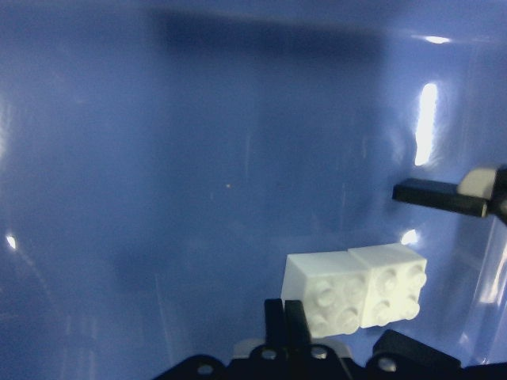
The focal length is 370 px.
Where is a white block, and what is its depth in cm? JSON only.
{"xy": [397, 268], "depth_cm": 16.5}
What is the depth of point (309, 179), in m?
0.159
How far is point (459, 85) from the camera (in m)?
0.172
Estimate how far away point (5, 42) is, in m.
0.107
